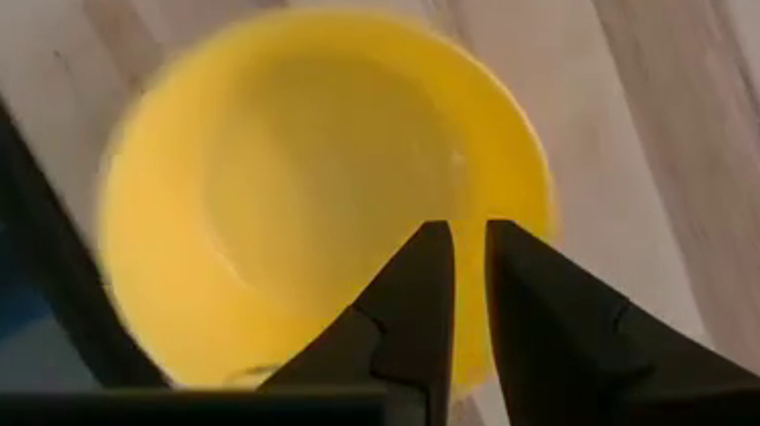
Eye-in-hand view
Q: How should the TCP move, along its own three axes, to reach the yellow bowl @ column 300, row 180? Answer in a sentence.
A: Move 45 millimetres to the left, 36 millimetres down and 104 millimetres forward.
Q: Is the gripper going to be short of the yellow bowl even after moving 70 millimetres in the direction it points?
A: yes
